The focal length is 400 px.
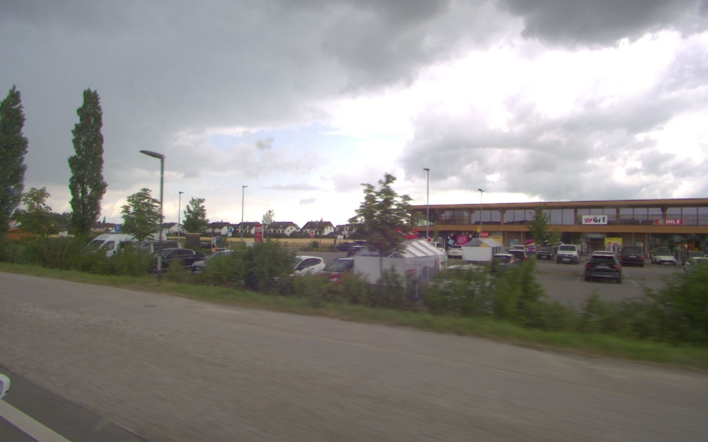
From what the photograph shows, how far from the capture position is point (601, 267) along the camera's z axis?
23.1 m

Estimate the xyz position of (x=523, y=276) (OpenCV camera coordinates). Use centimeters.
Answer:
(465, 147, 1076)

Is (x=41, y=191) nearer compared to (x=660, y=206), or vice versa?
(x=41, y=191)

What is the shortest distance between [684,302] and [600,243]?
6315cm

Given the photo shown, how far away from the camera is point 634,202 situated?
57840 mm

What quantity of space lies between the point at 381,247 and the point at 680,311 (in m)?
8.17

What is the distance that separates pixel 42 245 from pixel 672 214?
73.5 metres

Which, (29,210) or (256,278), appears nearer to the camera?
(256,278)

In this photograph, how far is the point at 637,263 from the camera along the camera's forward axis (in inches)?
1463

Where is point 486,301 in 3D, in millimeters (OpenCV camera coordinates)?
(3509, 2030, 10366)

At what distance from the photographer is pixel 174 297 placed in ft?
34.1

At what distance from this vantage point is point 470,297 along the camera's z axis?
10.5 meters

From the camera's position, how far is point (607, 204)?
196 ft

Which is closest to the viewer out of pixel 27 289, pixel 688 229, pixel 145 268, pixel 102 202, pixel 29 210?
pixel 27 289

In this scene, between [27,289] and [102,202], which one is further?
[102,202]

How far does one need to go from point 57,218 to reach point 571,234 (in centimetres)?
6097

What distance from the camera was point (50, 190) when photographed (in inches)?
1138

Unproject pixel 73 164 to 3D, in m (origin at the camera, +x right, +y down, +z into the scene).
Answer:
(-31.01, -6.01, 44.25)

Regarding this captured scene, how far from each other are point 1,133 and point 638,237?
2962 inches

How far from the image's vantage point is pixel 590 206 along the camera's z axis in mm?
62783

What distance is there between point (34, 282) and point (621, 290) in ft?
83.1

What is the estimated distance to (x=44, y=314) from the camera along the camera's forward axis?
7703 millimetres

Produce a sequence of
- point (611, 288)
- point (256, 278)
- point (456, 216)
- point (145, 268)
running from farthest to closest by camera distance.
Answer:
point (456, 216)
point (611, 288)
point (145, 268)
point (256, 278)
